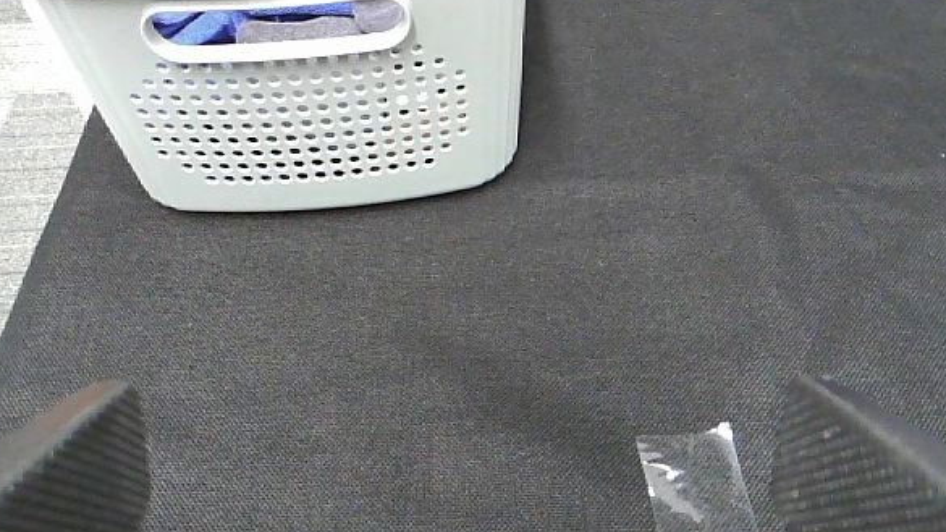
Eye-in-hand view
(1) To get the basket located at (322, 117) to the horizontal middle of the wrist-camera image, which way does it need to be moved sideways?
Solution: Right.
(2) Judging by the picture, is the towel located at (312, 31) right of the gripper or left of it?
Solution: Left.
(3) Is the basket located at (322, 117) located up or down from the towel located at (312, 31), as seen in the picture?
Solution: Down.
